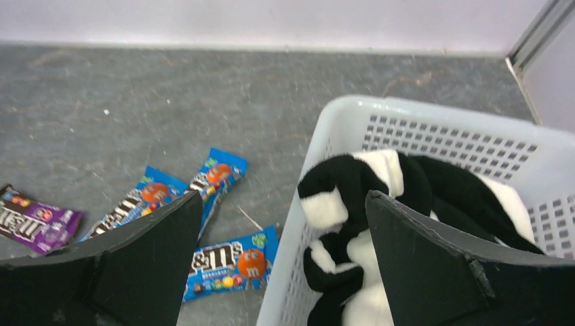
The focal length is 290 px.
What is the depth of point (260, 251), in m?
0.315
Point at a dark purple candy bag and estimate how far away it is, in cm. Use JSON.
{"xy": [38, 224], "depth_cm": 34.3}
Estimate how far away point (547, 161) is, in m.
0.284
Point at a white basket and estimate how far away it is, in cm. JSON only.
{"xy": [521, 153], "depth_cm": 29.3}
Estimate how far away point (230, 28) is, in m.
0.509
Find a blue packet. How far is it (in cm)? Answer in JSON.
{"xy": [230, 267], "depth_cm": 30.2}
